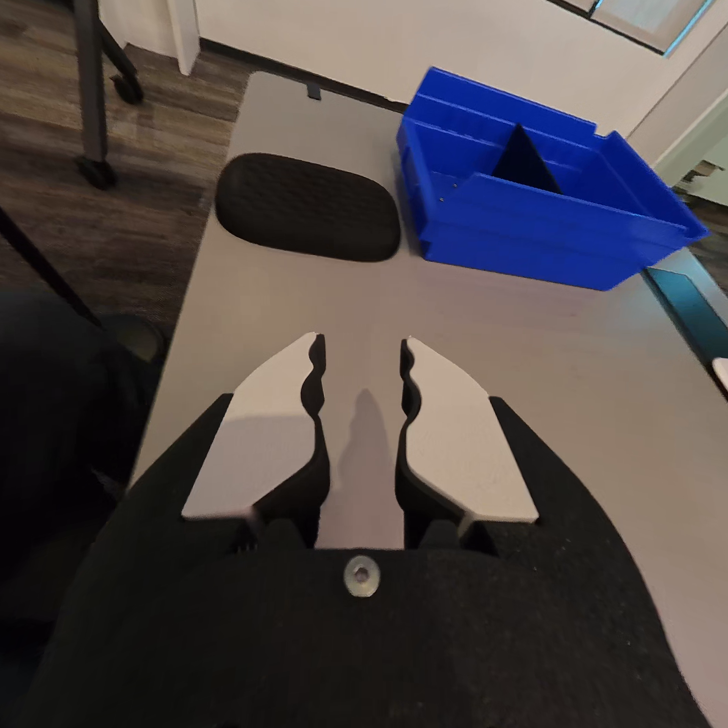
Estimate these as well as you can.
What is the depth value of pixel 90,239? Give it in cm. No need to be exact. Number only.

108

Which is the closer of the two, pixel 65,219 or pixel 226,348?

pixel 226,348

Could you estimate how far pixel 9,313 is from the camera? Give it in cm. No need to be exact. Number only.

20

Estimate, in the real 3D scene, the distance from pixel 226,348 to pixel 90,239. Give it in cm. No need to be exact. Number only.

129

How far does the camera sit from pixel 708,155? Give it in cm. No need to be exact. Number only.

257

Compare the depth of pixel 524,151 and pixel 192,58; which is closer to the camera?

pixel 524,151

